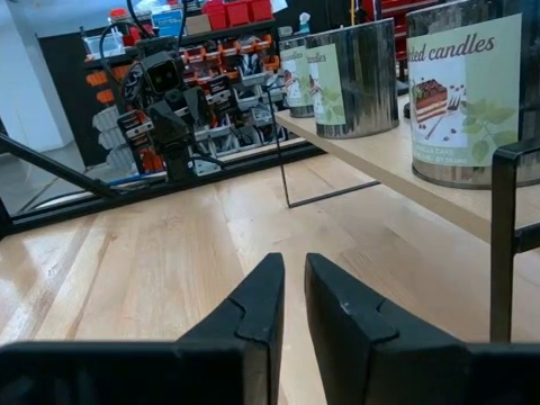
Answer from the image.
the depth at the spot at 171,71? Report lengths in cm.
53.7 cm
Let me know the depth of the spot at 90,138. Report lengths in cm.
438.0 cm
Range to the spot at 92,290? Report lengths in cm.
45.2 cm
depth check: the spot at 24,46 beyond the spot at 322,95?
yes
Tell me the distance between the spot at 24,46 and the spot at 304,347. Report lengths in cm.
541.5 cm
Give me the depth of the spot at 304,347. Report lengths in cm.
30.5 cm
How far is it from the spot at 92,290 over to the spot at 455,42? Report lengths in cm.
46.0 cm
